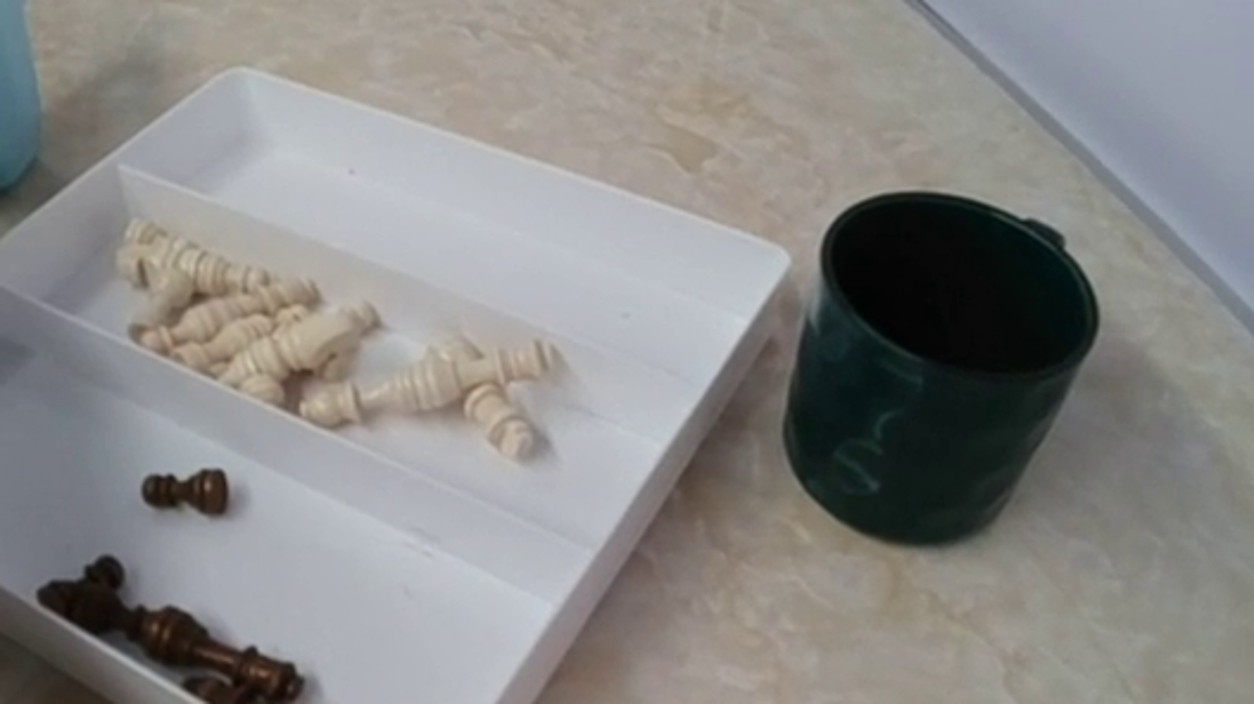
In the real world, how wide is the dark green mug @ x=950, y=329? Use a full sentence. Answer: A gripper closing on the dark green mug @ x=950, y=329 needs an opening of about 8.3 centimetres.
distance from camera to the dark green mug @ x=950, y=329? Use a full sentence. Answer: Along the camera's viewing axis, the dark green mug @ x=950, y=329 is 40.8 centimetres out.
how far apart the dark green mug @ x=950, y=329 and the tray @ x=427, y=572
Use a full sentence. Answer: The distance from the dark green mug @ x=950, y=329 to the tray @ x=427, y=572 is 20.1 centimetres.
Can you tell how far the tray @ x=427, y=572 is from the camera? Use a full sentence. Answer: The tray @ x=427, y=572 is at a depth of 38.5 centimetres.
